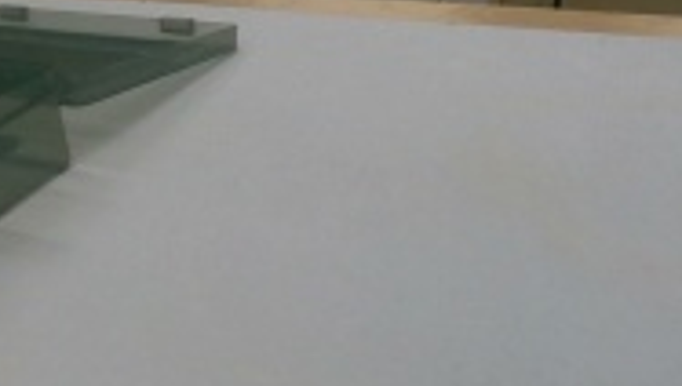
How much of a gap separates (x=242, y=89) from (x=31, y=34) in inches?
6.00

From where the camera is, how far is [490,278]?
0.789 feet

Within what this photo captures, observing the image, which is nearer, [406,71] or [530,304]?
[530,304]

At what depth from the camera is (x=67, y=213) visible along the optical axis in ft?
0.953

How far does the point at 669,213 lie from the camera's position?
26.3cm

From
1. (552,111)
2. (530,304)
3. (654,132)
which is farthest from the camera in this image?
(552,111)

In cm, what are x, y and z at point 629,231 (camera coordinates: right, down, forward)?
(9.1, 1.3, 25.6)

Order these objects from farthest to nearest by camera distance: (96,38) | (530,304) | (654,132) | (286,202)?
(96,38), (654,132), (286,202), (530,304)

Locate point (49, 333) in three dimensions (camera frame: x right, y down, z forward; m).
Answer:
(-0.086, 0.041, 0.228)

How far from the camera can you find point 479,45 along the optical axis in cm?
41.1

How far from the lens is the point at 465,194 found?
284 millimetres

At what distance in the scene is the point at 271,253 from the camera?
25.9 centimetres

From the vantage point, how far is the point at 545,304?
8.99 inches

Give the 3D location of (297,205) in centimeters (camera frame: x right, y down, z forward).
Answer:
(-1.6, 0.5, 28.5)

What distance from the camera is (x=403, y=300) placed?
0.233m

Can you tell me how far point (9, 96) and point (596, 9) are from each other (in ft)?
4.751

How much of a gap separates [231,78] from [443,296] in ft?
0.667

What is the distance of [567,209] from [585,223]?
1.0 centimetres

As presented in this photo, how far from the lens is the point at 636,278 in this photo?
23.6 cm

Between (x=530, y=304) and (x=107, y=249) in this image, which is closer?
(x=530, y=304)

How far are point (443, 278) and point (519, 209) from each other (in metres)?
0.048

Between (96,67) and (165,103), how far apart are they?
5.9 centimetres
